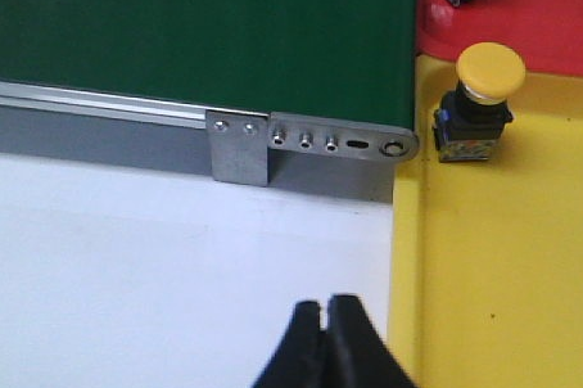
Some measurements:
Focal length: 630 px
### I'm wondering whether the yellow button at pixel (491,68) is less wide than 7 cm. Reply YES or NO.
YES

### How much distance separates the camera from the yellow button at pixel (491,68)?
34.8 cm.

### What distance is there between the yellow button at pixel (491,68) and the yellow tray at pixel (565,305)?
Approximately 13.9 cm.

### What's the distance to the yellow tray at pixel (565,305) from the camera position?
Approximately 35.7 cm.

